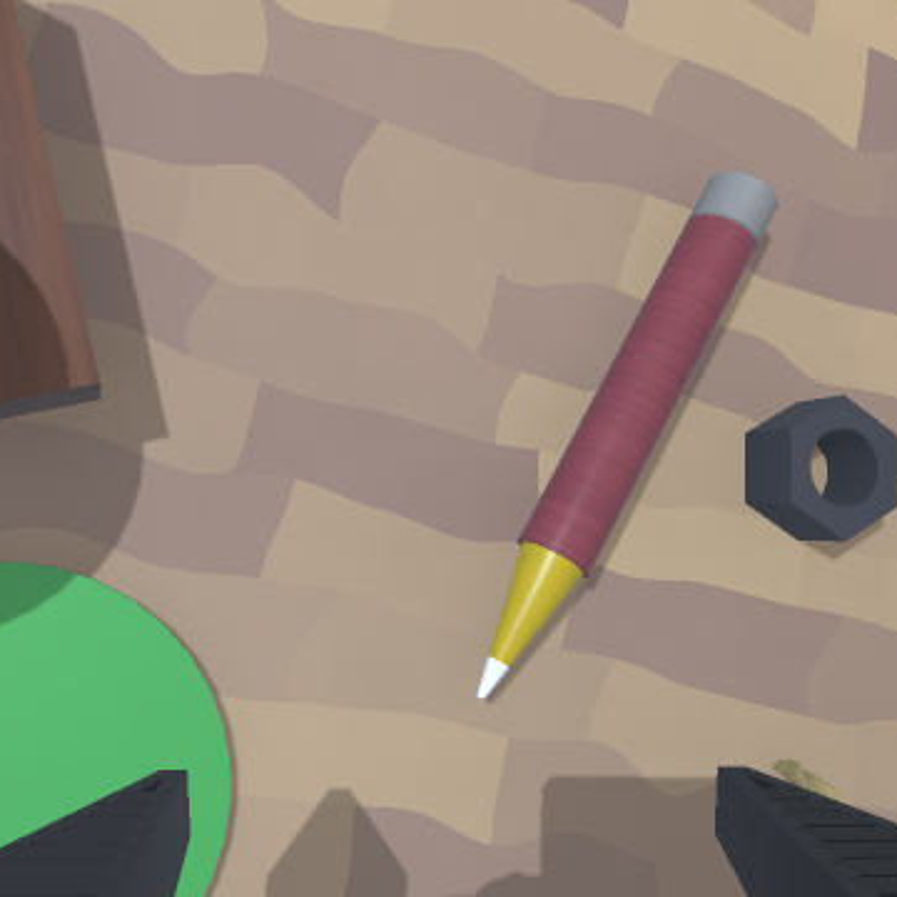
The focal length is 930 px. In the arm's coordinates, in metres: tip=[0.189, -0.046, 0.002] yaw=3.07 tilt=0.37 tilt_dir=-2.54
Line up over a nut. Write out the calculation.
Nut: pixel (845, 459)
Where the gripper would land: (317, 694)
Gap right in the picture ≈ 0.142 m
Gap up in the picture ≈ 0.054 m
Picture right, in the arm's axes = (cos(yaw), sin(yaw)) = (cos(3.07), sin(3.07)) = (-0.997, 0.072)
Picture up, in the arm's axes = (-sin(yaw), cos(yaw)) = (-0.072, -0.997)
Move = gap right × picture right + gap up × picture up = 0.142 × (-0.997, 0.072) + 0.054 × (-0.072, -0.997) = (-0.145, -0.044) m
New position = tip + move = (0.189, -0.046) + (-0.145, -0.044) = (0.044, -0.090) m
Length of the move = √((-0.145)² + (-0.044)²) = 0.152 m
Already lined up (within 0.02 m)? 0.152 ≥ 0.02, so no
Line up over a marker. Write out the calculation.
Marker: pixel (631, 409)
Where the gripper would land: (317, 694)
Gap right in the picture ≈ 0.073 m
Gap up in the picture ≈ 0.065 m
Picture right, in the arm's axes = (cos(yaw), sin(yaw)) = (cos(3.07), sin(3.07)) = (-0.997, 0.072)
Picture up, in the arm's axes = (-sin(yaw), cos(yaw)) = (-0.072, -0.997)
Move = gap right × picture right + gap up × picture up = 0.073 × (-0.997, 0.072) + 0.065 × (-0.072, -0.997) = (-0.077, -0.060) m
New position = tip + move = (0.189, -0.046) + (-0.077, -0.060) = (0.112, -0.106) m
Length of the move = √((-0.077)² + (-0.060)²) = 0.098 m
Already lined up (within 0.02 m)? 0.098 ≥ 0.02, so no
